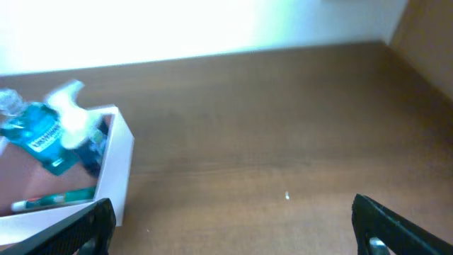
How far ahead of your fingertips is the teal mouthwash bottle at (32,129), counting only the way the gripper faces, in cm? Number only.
25.7

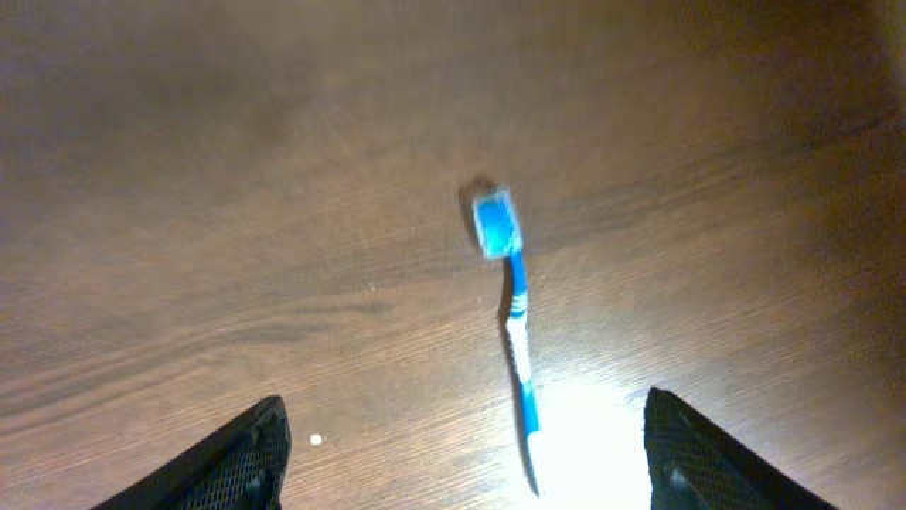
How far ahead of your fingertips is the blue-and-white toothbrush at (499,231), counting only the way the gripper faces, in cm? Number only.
17.5

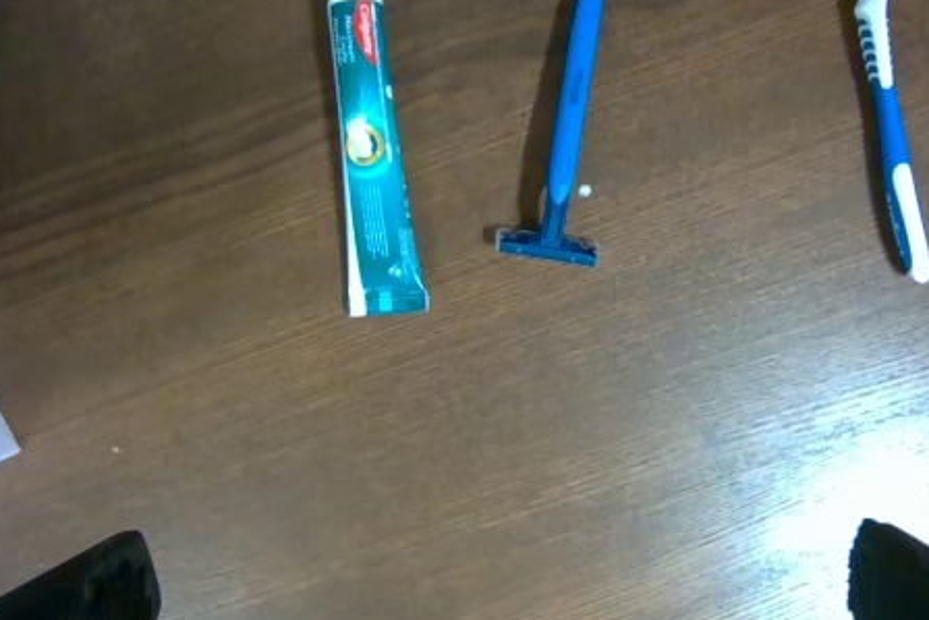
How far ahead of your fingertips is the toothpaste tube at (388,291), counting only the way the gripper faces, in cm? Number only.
19.0

